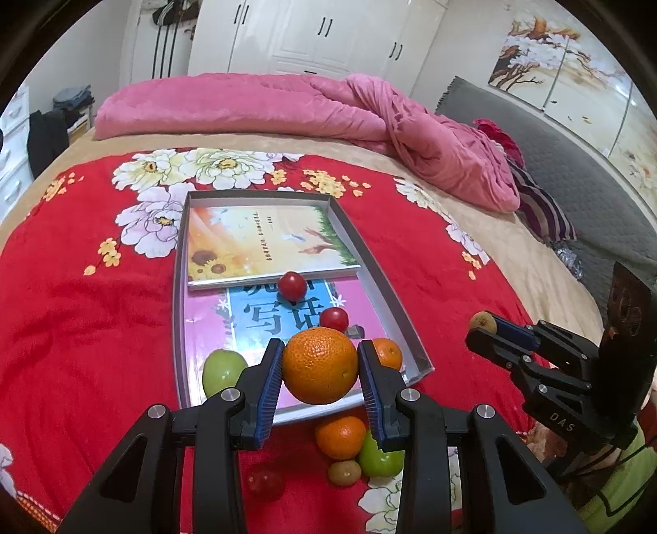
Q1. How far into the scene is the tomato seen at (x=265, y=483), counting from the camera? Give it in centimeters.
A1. The tomato seen at (x=265, y=483) sits about 13.7 centimeters away.

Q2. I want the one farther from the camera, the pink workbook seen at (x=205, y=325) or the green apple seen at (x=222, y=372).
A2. The pink workbook sits farther back.

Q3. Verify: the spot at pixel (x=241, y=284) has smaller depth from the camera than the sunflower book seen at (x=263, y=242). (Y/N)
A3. Y

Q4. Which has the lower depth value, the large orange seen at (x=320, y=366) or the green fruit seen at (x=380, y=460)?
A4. The large orange, it seems.

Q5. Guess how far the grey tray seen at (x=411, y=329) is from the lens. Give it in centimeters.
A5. The depth is 25.3 centimeters.

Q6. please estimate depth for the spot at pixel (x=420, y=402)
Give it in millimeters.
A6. 71 millimeters from the camera.

